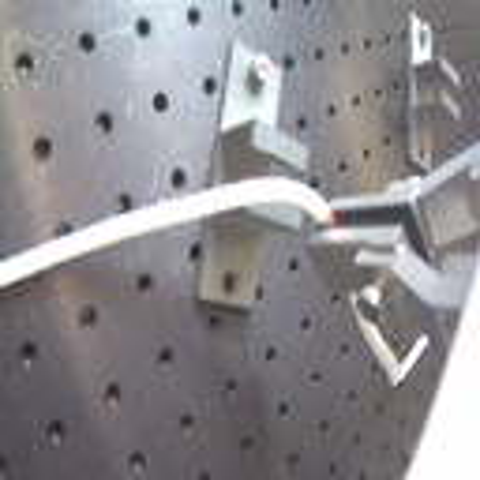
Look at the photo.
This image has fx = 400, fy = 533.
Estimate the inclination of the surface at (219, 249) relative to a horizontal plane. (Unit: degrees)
1
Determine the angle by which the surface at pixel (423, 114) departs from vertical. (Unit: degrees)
2
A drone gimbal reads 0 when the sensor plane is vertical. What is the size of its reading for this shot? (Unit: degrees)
55
